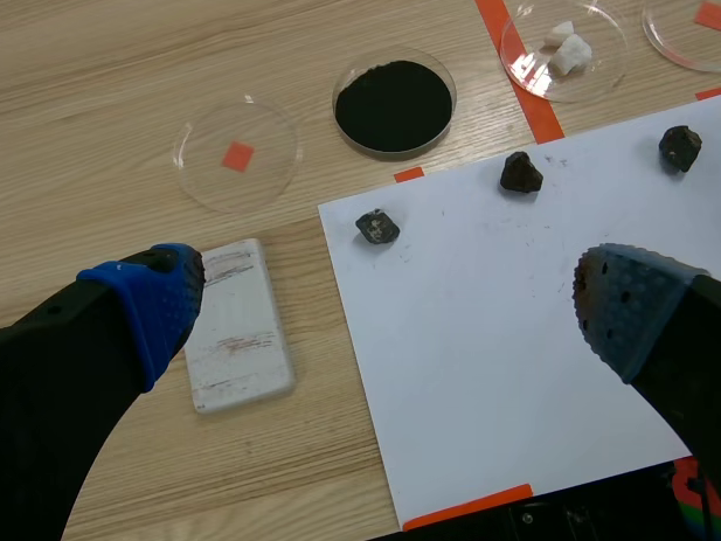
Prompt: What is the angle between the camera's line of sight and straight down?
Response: 17 deg

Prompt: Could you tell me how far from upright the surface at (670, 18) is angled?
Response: 90 deg

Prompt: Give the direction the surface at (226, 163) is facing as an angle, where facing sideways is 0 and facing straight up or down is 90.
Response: 90 deg

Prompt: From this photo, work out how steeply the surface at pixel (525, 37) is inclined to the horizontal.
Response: 0 deg

